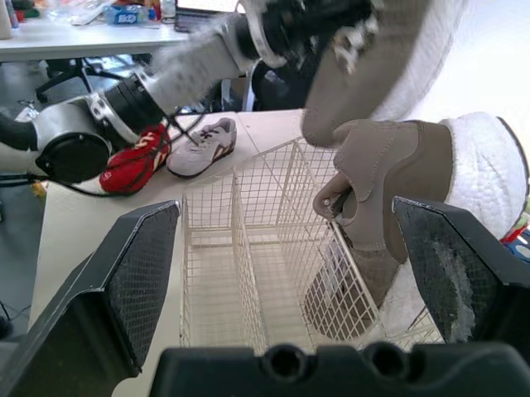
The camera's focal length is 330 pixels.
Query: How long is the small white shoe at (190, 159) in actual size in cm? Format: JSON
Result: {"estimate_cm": 15.8}
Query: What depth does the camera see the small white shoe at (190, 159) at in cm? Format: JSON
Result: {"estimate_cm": 57.7}
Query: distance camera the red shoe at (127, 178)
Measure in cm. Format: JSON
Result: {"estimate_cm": 52.8}
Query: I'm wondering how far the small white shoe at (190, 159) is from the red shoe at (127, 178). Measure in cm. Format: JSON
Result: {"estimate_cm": 11.1}
